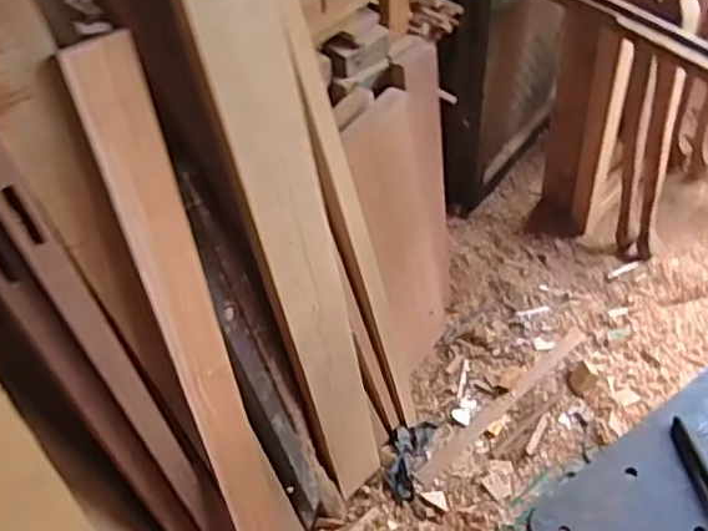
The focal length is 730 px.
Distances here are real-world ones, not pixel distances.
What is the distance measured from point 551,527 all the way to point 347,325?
0.516 meters

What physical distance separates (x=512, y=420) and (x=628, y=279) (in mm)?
616

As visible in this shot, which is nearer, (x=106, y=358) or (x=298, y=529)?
(x=106, y=358)

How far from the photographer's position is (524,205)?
2.353 m

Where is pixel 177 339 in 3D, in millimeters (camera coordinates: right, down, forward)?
(-226, 97, 930)

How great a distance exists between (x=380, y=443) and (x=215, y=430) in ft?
1.936

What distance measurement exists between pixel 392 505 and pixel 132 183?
0.948 meters

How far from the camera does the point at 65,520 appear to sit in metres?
0.864

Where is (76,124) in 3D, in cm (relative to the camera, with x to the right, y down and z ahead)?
(-28.0, -14.1, 74.8)

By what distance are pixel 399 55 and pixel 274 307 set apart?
1.925 ft

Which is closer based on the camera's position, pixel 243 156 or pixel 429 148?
pixel 243 156

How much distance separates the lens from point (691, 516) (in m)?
0.765

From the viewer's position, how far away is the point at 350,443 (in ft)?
4.660

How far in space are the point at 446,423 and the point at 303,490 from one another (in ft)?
1.391

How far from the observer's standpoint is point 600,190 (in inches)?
84.16

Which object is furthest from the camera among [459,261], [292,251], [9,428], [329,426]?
[459,261]

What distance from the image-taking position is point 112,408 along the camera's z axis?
910mm

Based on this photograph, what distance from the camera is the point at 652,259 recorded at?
6.899 ft

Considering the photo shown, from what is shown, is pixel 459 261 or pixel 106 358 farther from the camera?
pixel 459 261

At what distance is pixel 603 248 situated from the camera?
2.186 meters

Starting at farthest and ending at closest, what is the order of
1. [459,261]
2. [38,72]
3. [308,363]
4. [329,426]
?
[459,261], [329,426], [308,363], [38,72]

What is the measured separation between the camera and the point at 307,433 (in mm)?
1278

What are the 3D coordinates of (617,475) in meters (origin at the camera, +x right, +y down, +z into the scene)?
(0.293, 0.235, 0.798)
